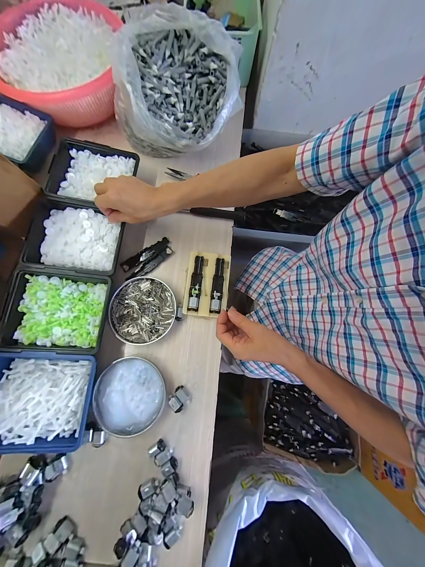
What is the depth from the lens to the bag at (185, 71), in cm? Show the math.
Opposite edges: (171, 3), (171, 158)
Real size across the view ≈ 33.9 cm
Size in pixels = 158 - 3 = 155 px
Focal length ≈ 180 px
Depth = focal length · real size / size in pixels = 180 · 33.9 / 155 = 39.4 cm
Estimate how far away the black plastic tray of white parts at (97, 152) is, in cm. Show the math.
Opposite edges: (52, 158), (135, 175)
Real size across the view ≈ 18.2 cm
Size in pixels = √((135 - 52)² + (175 - 158)²) = 85 px
Depth = focal length · real size / size in pixels = 180 · 18.2 / 85 = 38.5 cm
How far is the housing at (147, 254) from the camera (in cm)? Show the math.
Opposite edges: (121, 268), (169, 241)
Real size across the view ≈ 12.5 cm
Size in pixels = √((169 - 121)² + (268 - 241)²) = 55 px
Depth = focal length · real size / size in pixels = 180 · 12.5 / 55 = 40.9 cm
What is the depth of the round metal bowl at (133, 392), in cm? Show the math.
Opposite edges: (128, 357), (128, 437)
Real size across the view ≈ 15.3 cm
Size in pixels = 437 - 357 = 80 px
Depth = focal length · real size / size in pixels = 180 · 15.3 / 80 = 34.4 cm
